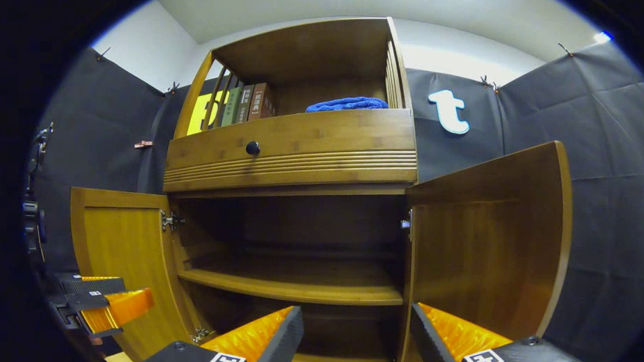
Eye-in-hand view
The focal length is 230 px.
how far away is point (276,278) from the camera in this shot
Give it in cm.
42.0 centimetres.
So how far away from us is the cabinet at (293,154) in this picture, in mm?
331 millimetres.
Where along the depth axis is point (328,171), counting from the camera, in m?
0.315 metres.
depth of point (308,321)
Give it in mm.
584 millimetres.
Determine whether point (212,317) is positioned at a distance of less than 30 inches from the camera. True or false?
True.
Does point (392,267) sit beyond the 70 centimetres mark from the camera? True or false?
False.
